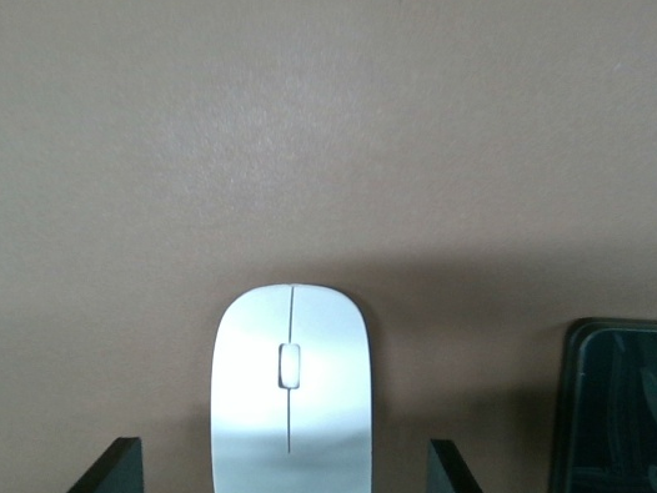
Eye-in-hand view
Question: Please report the distance between the lens and point (409, 175).
Answer: It's about 7.0 inches away.

Question: So how far away from us is the white mouse at (289, 419) in this picture?
Answer: I'd estimate 6.5 inches.

Question: Tell me the distance from the camera to point (1, 87).
Answer: Its depth is about 7.2 inches.

Question: From this vantage point, how far off is point (269, 242)?
Answer: Approximately 7.2 inches.

Question: Estimate the distance between the camera and point (585, 8).
Answer: That's 6.6 inches.

Question: What's the distance from my viewpoint to point (500, 385)?
Answer: Close to 7.2 inches.

Question: How far away does point (457, 195) sit from the point where this was shot?
Answer: It's about 6.9 inches away.

Question: Guess how far point (174, 293) is from the lens.
Answer: Depth: 7.3 inches.

